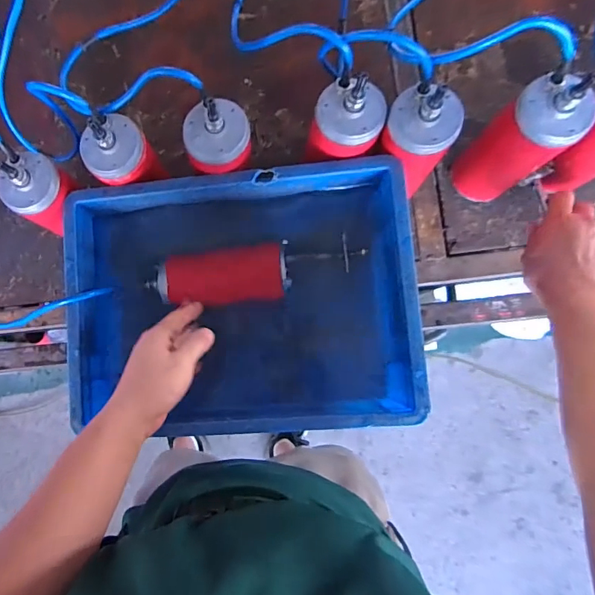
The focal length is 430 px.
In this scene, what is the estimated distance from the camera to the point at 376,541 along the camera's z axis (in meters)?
0.429

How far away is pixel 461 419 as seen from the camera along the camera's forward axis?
1.382 metres

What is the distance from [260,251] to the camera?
0.601m

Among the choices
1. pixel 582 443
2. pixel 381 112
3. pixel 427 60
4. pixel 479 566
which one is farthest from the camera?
pixel 479 566

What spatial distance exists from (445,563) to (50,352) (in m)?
1.292

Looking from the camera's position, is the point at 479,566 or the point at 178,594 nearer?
the point at 178,594

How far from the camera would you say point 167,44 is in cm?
67.6

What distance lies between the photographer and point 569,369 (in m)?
0.458

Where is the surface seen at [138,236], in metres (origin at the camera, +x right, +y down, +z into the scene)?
(-0.210, -0.080, 0.542)

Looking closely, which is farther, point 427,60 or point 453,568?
point 453,568

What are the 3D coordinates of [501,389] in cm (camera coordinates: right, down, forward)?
(58.5, 27.5, 138.7)

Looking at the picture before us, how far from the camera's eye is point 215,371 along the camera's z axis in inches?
23.03

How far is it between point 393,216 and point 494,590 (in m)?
1.290

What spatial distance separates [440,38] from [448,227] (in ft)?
0.888

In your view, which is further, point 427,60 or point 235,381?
point 235,381

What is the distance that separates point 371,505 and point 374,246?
332 millimetres

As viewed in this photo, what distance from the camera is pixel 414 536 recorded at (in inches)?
52.79

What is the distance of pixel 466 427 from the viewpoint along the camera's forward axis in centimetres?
138.3

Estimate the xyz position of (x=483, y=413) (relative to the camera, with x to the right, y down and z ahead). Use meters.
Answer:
(0.539, 0.350, 1.392)

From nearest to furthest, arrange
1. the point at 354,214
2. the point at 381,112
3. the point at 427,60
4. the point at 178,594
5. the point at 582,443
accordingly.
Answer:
the point at 178,594
the point at 582,443
the point at 427,60
the point at 381,112
the point at 354,214

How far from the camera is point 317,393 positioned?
609 mm

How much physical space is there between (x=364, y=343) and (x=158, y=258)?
300mm

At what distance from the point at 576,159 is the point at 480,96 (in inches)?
6.49
